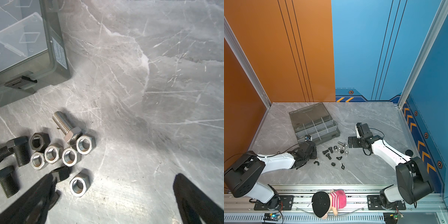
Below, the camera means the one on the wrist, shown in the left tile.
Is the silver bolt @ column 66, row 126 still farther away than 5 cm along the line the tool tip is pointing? Yep.
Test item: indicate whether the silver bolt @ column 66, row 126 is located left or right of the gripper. left
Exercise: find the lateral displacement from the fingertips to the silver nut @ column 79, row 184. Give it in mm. left: 45
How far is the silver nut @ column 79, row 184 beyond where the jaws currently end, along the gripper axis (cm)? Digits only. 5.1
